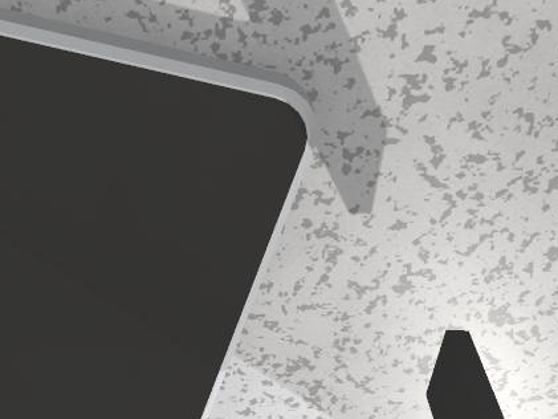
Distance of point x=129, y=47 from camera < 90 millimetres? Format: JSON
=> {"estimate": false}
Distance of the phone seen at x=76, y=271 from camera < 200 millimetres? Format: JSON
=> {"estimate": true}
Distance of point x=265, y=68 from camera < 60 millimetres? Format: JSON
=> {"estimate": false}
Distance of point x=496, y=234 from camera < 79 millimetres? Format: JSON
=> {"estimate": false}
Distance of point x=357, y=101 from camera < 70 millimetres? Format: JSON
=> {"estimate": false}
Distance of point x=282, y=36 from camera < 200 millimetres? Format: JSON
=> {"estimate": true}
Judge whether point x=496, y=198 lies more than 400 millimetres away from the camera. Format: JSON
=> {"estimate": false}
